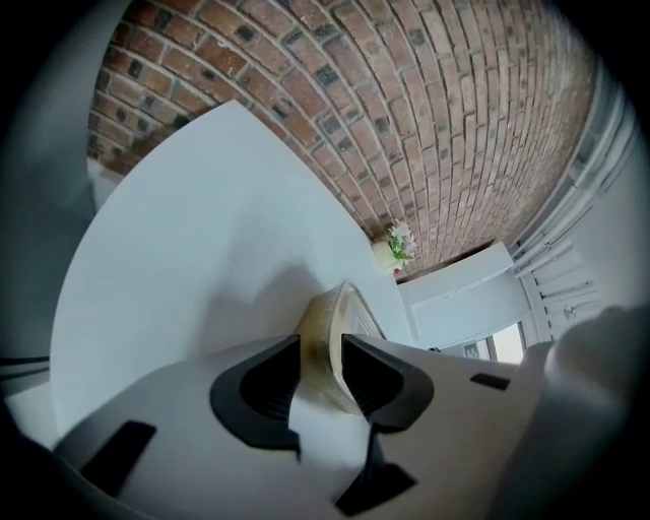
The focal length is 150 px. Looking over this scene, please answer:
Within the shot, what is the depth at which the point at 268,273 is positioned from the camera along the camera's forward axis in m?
0.153

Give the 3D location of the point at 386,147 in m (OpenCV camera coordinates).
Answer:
(0.175, -0.311, 0.350)

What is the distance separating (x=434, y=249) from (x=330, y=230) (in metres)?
1.049

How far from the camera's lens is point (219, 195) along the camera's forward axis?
127 millimetres

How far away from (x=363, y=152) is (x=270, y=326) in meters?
0.450

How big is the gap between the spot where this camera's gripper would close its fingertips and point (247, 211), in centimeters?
14.6

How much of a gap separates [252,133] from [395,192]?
48.6cm

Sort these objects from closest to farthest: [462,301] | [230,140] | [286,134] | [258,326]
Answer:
1. [258,326]
2. [230,140]
3. [286,134]
4. [462,301]

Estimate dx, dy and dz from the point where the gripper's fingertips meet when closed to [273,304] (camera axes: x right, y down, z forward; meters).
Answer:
(-0.057, -0.010, 0.034)

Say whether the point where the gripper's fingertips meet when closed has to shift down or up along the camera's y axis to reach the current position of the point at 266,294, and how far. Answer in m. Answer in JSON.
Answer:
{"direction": "up", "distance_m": 0.020}

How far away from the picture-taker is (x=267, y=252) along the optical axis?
0.161 m

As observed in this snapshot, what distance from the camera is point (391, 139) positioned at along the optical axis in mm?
329

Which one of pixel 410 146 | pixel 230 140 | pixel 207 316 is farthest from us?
pixel 410 146

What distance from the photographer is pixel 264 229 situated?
16.9cm

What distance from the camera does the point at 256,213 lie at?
16.5cm

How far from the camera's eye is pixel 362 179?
43.9cm

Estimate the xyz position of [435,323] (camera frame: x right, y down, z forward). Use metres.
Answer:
(1.126, 0.640, 1.276)

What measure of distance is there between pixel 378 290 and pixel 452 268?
122.0 centimetres

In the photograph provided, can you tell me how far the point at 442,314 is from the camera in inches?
50.03

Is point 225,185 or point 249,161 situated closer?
point 225,185

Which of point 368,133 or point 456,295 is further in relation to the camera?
point 456,295

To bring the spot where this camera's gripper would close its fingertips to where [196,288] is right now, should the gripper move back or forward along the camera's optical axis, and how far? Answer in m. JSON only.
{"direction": "back", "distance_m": 0.022}

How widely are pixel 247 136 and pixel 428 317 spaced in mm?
1802

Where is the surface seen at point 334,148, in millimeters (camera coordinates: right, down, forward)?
(30, -287, 343)

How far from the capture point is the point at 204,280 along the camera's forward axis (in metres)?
0.095

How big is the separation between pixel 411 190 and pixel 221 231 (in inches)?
24.02

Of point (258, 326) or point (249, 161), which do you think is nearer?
point (258, 326)
